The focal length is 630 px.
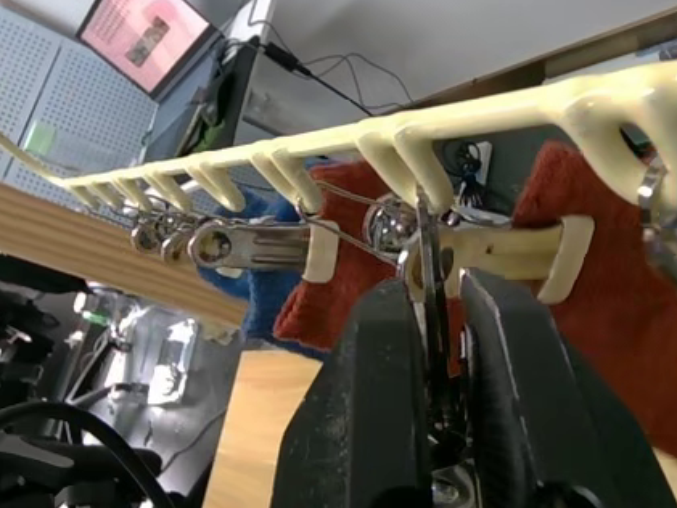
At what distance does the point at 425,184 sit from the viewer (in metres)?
0.10

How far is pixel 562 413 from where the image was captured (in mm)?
65

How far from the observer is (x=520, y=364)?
71 millimetres

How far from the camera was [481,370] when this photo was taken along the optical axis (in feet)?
0.27

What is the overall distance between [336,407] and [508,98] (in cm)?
4.8

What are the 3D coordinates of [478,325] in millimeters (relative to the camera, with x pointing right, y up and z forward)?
(19, -10, 86)

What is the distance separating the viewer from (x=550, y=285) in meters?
0.12

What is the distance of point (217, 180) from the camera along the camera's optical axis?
143mm

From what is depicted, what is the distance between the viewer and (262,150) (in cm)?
12.9

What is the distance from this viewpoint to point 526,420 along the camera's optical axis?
2.55 inches

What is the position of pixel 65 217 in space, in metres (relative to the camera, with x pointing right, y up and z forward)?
(-0.186, 0.025, 0.439)

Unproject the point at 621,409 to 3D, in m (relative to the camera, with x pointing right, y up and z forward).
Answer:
(0.031, -0.017, 0.068)

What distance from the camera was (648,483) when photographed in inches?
2.45
